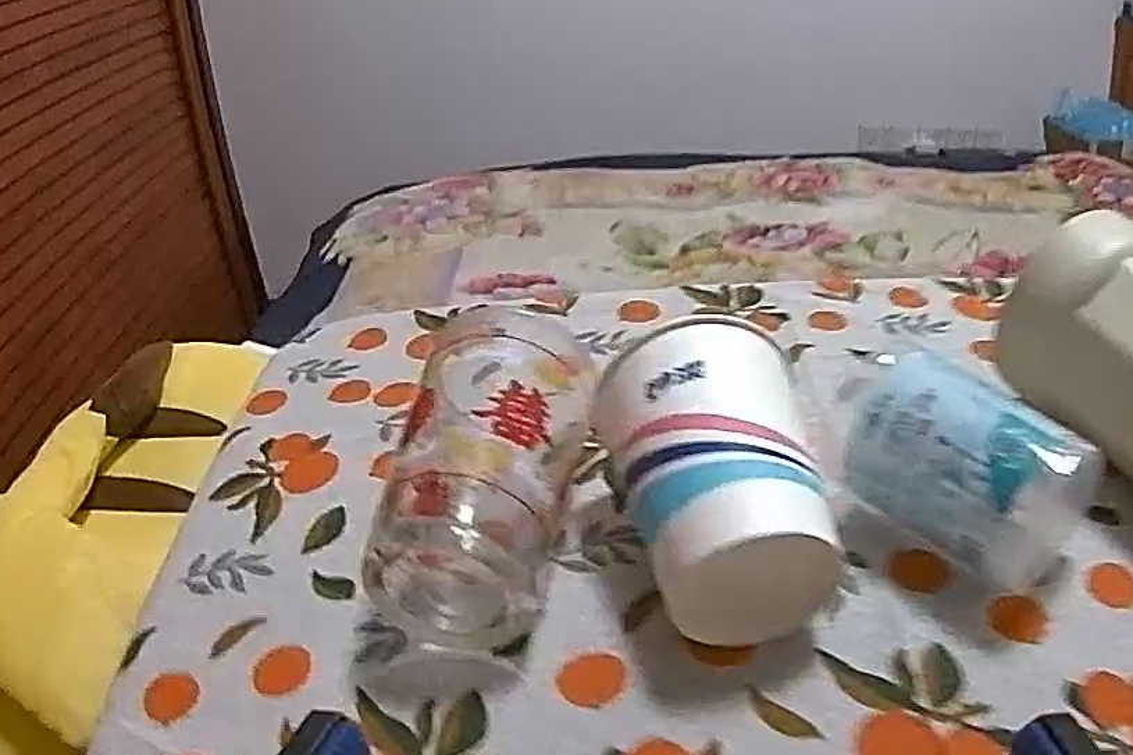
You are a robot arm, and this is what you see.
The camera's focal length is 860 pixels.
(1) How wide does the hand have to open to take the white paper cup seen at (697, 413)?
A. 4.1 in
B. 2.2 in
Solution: B
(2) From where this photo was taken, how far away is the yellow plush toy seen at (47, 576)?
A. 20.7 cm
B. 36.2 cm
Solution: B
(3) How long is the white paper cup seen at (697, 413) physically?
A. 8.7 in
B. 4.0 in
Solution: B
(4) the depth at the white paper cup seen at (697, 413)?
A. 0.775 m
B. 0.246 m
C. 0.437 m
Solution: B
